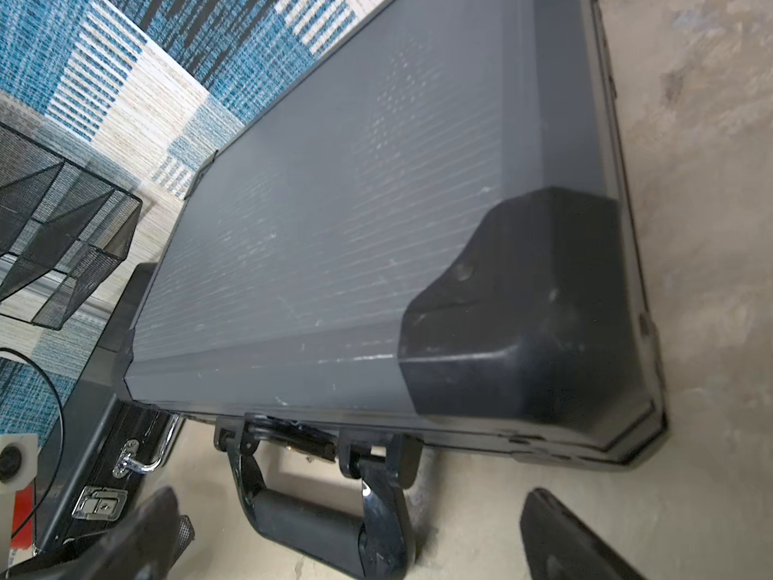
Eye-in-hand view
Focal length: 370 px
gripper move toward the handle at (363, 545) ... 4 mm to the right / 81 mm down / 42 mm forward
